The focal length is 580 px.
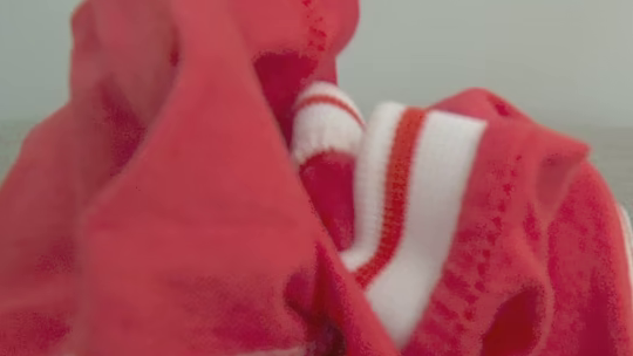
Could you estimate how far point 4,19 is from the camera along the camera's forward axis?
439 millimetres

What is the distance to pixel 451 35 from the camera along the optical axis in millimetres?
546

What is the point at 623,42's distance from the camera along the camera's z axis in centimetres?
58.5

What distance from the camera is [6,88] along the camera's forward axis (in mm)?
464

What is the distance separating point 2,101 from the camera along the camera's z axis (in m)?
0.467
